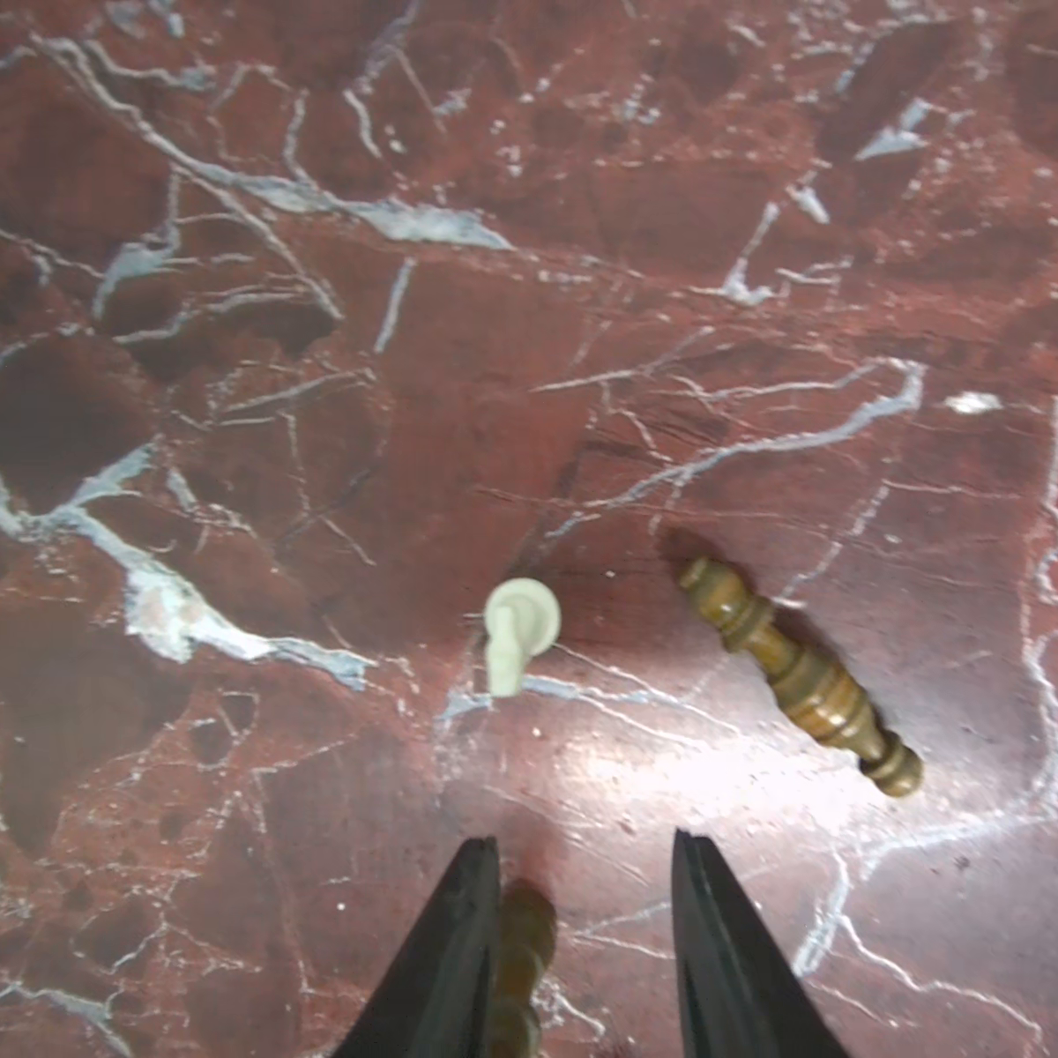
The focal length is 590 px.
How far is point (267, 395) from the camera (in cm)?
14.5
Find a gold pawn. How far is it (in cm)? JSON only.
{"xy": [823, 699], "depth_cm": 13.0}
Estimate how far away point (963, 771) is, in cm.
14.5
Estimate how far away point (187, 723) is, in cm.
15.7
